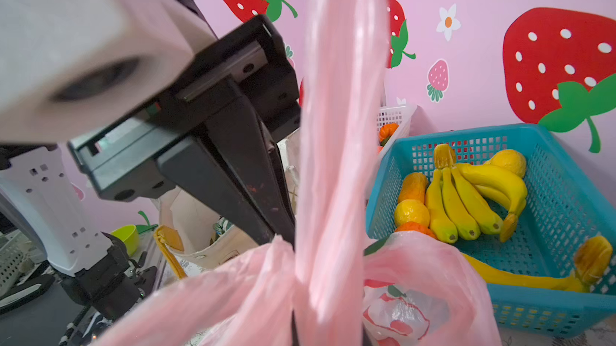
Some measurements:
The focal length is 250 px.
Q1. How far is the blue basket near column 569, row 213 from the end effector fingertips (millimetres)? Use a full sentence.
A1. From the end effector fingertips to the blue basket near column 569, row 213 it is 377 mm.

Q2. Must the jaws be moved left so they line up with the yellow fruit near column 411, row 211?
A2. No

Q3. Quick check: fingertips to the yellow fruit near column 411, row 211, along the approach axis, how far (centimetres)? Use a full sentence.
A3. The approach-axis offset between the TCP and the yellow fruit near column 411, row 211 is 27.6 cm.

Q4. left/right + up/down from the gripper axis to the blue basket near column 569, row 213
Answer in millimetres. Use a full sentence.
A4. The alignment correction needed for the blue basket near column 569, row 213 in the gripper's frame is 311 mm right and 84 mm down.

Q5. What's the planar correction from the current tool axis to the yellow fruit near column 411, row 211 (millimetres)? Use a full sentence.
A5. The in-plane displacement from the gripper axis to the yellow fruit near column 411, row 211 amounts to 148 mm right and 131 mm down.

